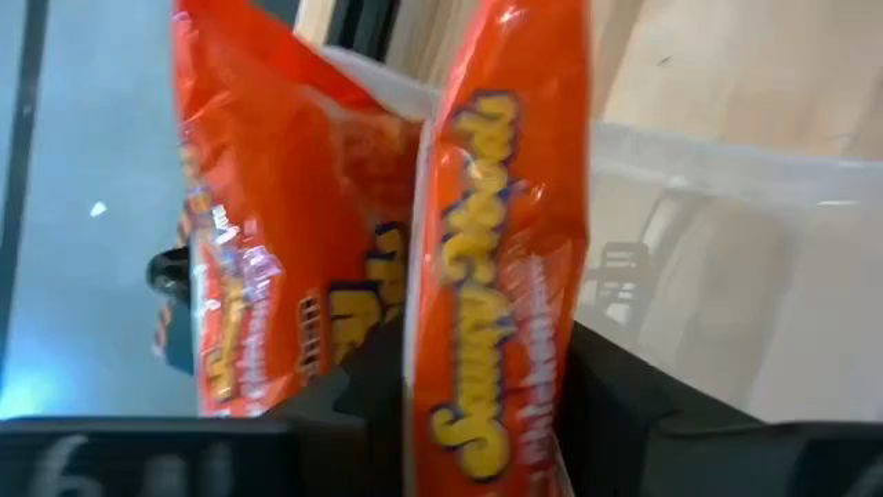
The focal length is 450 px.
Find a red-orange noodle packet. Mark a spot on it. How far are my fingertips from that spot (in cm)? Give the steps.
Where the fingertips would meet: pixel (485, 330), depth ≈ 11.0 cm
Red-orange noodle packet: pixel (498, 262), depth ≈ 6.6 cm
Forward = object depth - fingertip depth = 6.6 - 11.0 = -4.4 cm
Right of the fingertips ≈ -0.2 cm
Down from the fingertips ≈ -1.7 cm
Distance = √(forward² + right² + down²) = √((-4.4)² + (-0.2)² + (-1.7)²) = 4.7 cm
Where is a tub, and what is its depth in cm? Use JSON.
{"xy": [730, 236], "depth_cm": 17.3}
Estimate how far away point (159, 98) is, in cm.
117.4
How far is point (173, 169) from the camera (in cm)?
119.5
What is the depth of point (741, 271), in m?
0.174
